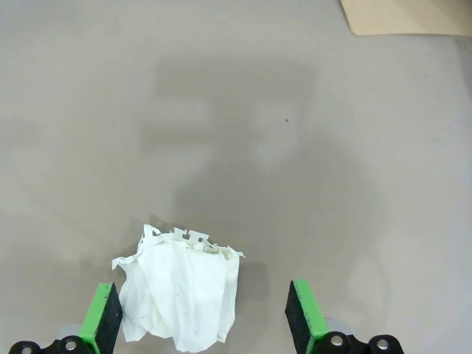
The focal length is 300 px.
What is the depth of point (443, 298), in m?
0.158
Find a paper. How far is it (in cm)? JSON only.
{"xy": [178, 290], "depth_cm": 13.4}
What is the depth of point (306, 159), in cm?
14.5
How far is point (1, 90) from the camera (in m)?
0.143
